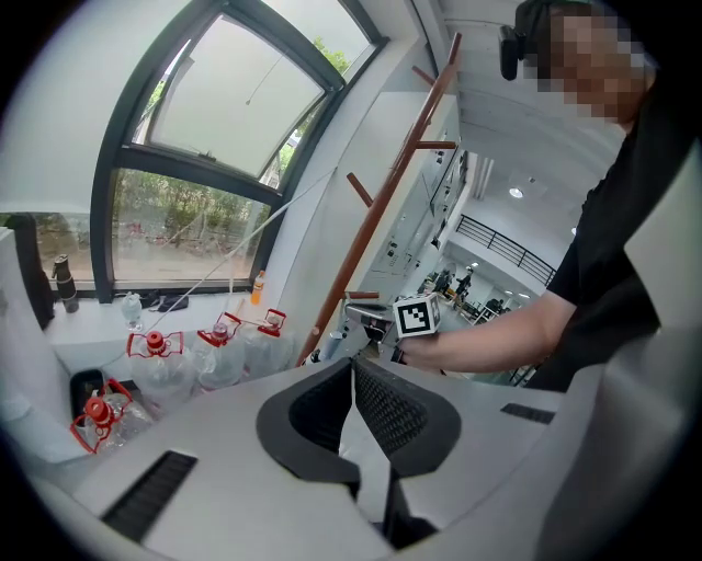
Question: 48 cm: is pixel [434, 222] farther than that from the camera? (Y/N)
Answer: Y

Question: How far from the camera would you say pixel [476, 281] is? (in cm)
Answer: 575.1

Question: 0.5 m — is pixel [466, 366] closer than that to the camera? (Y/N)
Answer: Y

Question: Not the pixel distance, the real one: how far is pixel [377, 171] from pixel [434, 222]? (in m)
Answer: 0.719

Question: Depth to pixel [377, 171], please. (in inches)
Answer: 26.2

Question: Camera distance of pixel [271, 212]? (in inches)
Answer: 40.4

